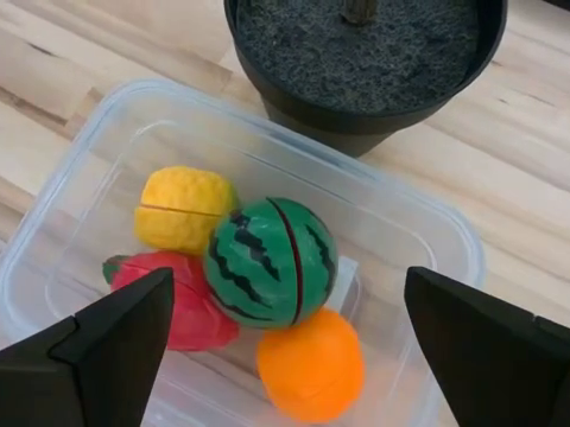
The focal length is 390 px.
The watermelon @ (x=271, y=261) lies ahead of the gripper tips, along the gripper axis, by 4 centimeters.
